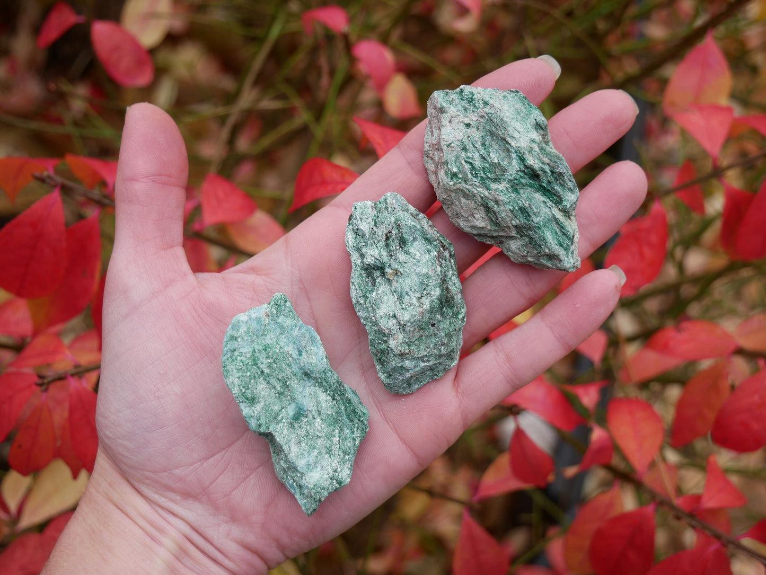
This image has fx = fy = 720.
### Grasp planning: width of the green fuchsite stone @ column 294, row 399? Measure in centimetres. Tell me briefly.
Around 3.0 centimeters across.

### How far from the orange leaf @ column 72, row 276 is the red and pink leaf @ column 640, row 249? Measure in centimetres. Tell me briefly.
Looks like 17.4 centimeters.

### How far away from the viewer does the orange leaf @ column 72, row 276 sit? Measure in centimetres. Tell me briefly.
21.4 centimeters, roughly.

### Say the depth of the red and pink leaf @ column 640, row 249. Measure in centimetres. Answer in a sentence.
It's roughly 22.4 centimeters from the lens.

